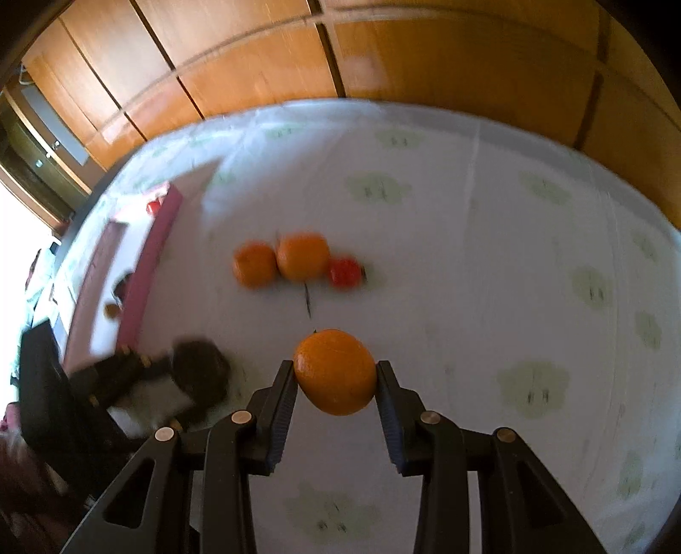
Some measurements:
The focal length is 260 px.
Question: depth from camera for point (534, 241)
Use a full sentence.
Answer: The z-distance from the camera to point (534, 241) is 18.0 centimetres.

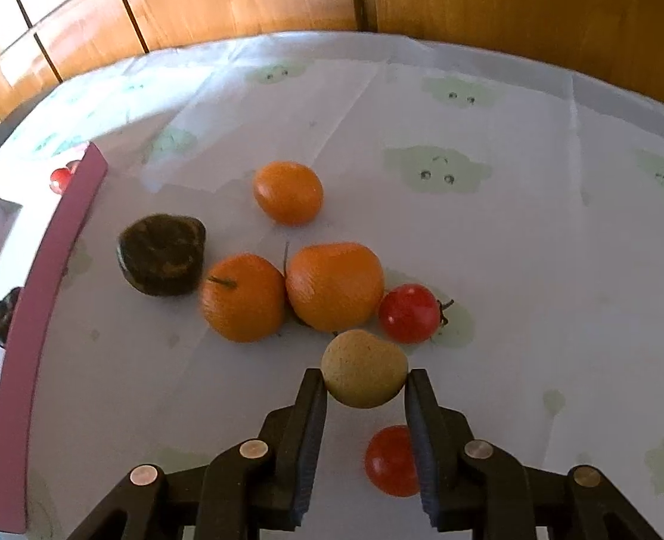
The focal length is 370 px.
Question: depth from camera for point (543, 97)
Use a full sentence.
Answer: The z-distance from the camera to point (543, 97) is 23.5 centimetres.

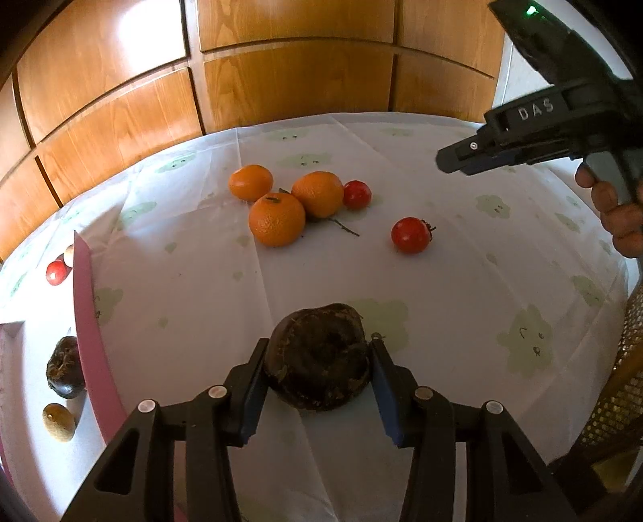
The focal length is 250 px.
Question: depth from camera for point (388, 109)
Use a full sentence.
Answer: The z-distance from the camera to point (388, 109) is 42.5 centimetres.

